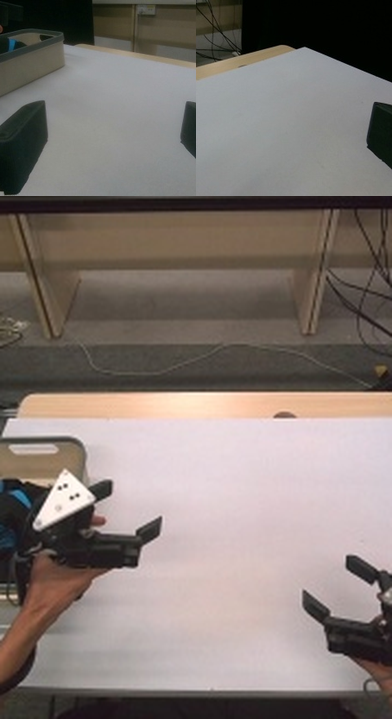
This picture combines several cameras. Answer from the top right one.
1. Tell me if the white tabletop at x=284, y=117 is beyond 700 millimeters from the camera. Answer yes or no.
No
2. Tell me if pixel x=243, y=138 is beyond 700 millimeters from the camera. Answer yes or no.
No
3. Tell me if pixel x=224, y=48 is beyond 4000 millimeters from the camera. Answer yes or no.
No
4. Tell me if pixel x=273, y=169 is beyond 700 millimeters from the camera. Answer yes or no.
No
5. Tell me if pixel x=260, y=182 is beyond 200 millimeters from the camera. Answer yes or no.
Yes
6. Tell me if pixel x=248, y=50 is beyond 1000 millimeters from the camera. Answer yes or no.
Yes
